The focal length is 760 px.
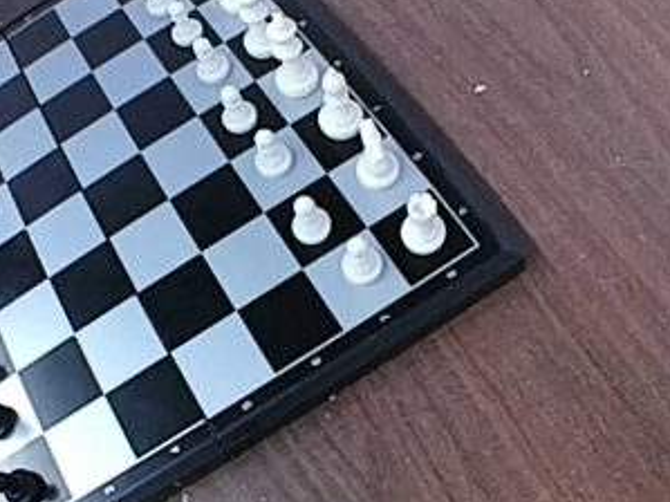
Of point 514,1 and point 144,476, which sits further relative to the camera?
point 514,1

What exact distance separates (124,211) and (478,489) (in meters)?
0.19

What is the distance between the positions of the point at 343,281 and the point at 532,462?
10.3 cm

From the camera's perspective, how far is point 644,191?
32.0 centimetres

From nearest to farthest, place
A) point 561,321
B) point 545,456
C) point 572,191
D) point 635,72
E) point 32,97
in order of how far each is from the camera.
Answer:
point 545,456 → point 561,321 → point 572,191 → point 635,72 → point 32,97

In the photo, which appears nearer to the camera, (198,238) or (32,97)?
(198,238)

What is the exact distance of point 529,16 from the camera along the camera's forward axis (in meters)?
0.37

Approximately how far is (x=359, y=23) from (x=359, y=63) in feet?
0.14

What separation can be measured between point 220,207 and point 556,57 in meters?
0.18

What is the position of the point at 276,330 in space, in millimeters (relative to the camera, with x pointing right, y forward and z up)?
(-23, 298, -31)

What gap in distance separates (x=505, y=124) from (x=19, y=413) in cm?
25.1

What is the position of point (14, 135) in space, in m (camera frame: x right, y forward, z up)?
(-0.161, 0.359, 0.060)

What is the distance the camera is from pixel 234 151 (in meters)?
0.34

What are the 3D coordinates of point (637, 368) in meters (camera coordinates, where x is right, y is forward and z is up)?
(0.123, 0.289, -0.046)

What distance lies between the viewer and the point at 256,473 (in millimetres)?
292

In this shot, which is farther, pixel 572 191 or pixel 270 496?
pixel 572 191

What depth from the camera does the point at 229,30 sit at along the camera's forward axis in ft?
1.20

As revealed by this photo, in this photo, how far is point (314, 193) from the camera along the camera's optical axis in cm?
32.1

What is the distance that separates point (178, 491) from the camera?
292 mm

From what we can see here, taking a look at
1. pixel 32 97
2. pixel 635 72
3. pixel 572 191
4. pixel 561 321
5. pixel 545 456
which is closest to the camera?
pixel 545 456

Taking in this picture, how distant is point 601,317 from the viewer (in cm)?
30.0

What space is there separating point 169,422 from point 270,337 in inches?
2.05

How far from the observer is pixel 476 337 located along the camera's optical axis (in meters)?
0.30
